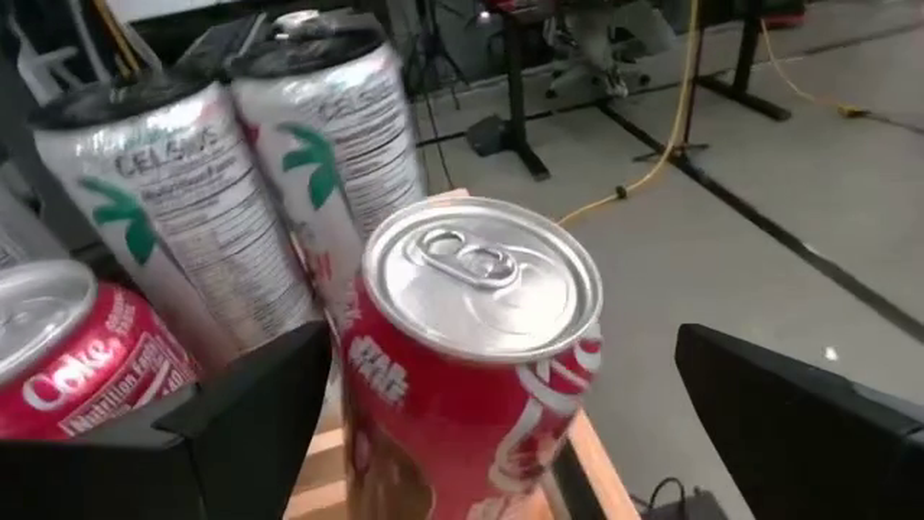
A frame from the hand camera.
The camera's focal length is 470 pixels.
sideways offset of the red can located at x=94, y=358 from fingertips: 10.2 cm left
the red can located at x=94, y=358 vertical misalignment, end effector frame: 0.6 cm down
